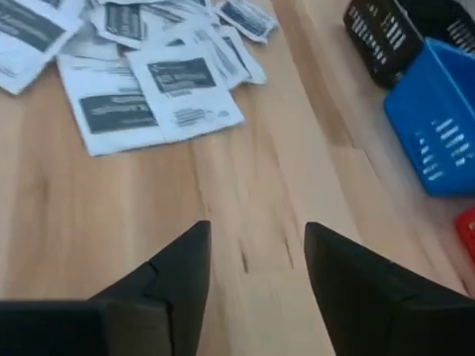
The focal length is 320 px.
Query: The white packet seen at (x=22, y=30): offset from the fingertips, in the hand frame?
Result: left by 11.0 centimetres, up by 6.9 centimetres and forward by 7.3 centimetres
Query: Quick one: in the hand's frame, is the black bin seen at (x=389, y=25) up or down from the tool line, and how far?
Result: up by 8.3 centimetres
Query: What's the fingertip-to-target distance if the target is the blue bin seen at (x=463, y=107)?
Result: 18.8 centimetres
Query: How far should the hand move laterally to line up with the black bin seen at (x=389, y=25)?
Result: right by 12.5 centimetres
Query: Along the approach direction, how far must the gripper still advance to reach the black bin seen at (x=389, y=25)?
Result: 20.2 centimetres
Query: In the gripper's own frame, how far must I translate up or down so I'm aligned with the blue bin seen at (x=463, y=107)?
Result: up by 2.6 centimetres
